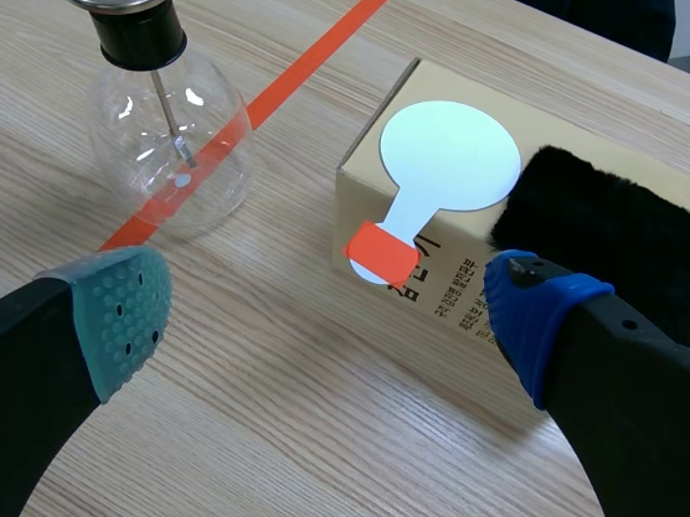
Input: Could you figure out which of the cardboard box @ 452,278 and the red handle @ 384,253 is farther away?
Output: cardboard box
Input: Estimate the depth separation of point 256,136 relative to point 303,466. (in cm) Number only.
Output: 10.9
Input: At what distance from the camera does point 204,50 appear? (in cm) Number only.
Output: 41.6
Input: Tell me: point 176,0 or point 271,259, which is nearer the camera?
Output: point 271,259
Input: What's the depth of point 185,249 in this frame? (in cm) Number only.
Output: 32.5
